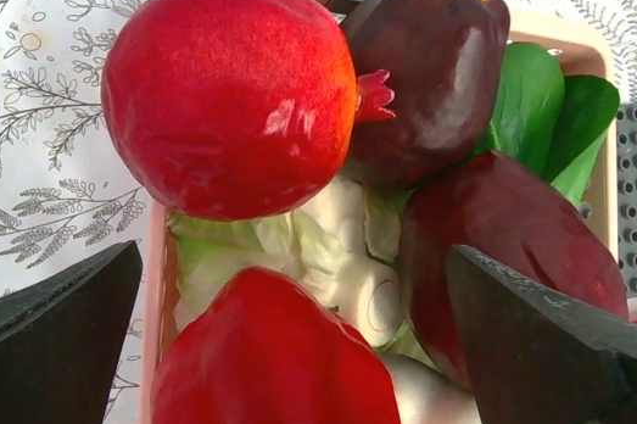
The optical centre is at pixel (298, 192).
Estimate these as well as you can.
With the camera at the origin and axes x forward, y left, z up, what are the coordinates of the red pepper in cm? (13.7, 0.8, -5.0)
